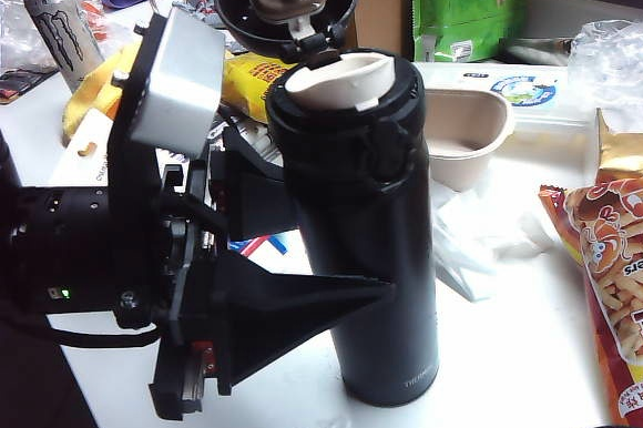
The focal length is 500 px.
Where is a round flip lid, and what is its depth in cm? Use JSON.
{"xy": [286, 8], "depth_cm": 21.1}
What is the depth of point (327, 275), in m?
0.236
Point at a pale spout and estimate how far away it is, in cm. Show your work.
Location: (349, 77)
Edge pixels: (286, 81), (394, 81)
Size in pixels = 394 - 286 = 108 px
True size: about 4.1 cm
Distance from the camera = focal length * true size / size in pixels = 500 * 4.1 / 108 = 19.0 cm
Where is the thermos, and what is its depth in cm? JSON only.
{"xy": [371, 224], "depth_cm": 20.8}
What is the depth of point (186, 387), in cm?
18.3
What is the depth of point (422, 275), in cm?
24.6
